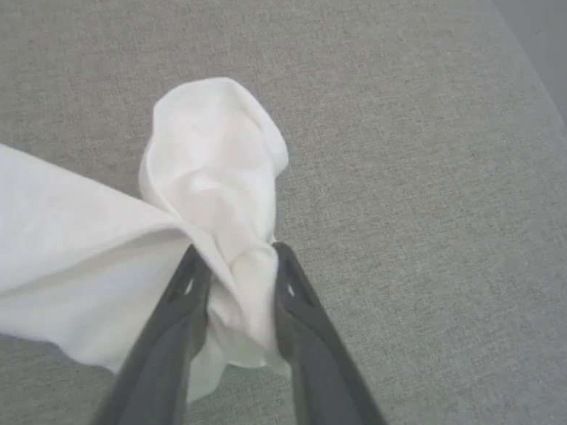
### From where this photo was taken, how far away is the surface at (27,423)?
113 millimeters

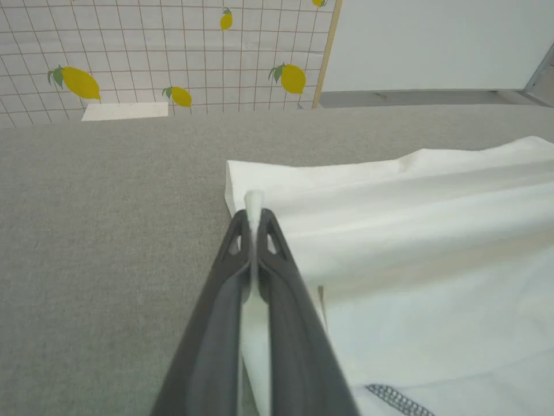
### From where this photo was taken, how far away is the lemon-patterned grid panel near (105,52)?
646 millimeters

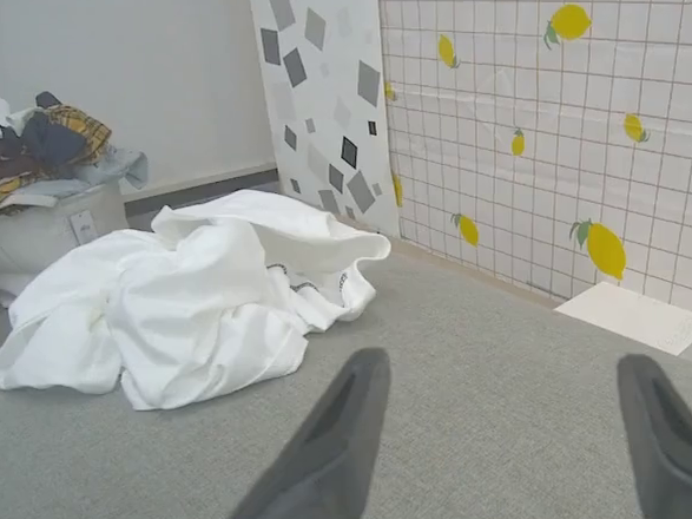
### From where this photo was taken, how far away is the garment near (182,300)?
405 millimeters

